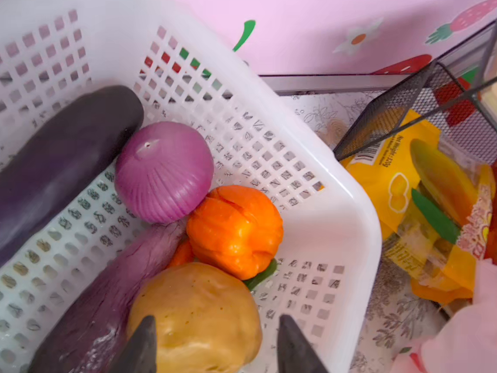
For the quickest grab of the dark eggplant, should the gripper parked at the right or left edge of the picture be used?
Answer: Left
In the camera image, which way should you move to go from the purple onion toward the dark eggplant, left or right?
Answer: Left
